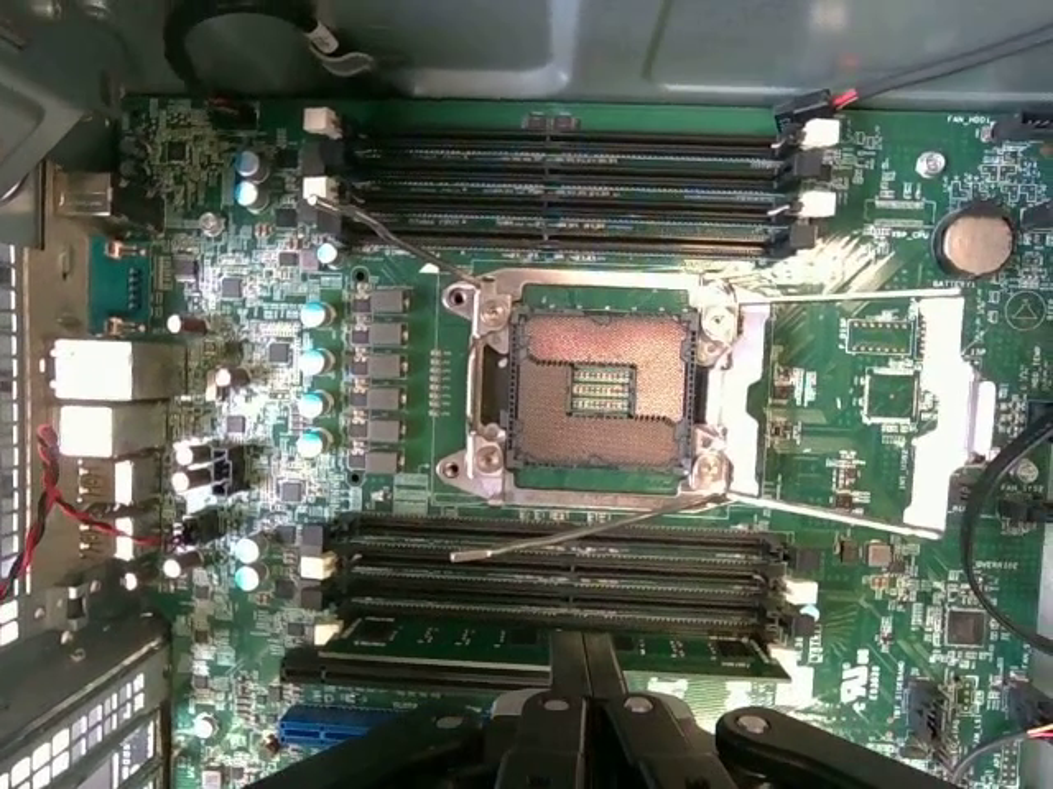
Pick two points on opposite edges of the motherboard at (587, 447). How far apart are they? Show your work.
Real size ≈ 24.2 cm
Edge pixels: (164, 442), (991, 452)
Apparent size = √((991 - 164)² + (452 - 442)²) = 827 px
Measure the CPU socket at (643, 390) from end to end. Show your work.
Real size ≈ 8.6 cm
Edge pixels: (468, 384), (745, 395)
Apparent size = √((745 - 468)² + (395 - 384)²) = 277 px
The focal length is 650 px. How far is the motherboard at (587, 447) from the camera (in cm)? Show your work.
Depth = focal length × real size / apparent size = 650 × 24.2 / 827 = 19.0 cm
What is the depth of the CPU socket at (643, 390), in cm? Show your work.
Depth = focal length × real size / apparent size = 650 × 8.6 / 277 = 20.2 cm
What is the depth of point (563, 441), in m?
0.21
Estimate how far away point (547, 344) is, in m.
0.21
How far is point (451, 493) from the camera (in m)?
0.21
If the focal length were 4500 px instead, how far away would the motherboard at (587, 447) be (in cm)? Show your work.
Depth = focal length × real size / apparent size = 4500 × 24.2 / 827 = 131.7 cm
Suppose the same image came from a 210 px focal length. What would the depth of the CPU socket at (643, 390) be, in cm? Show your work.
Depth = focal length × real size / apparent size = 210 × 8.6 / 277 = 6.5 cm
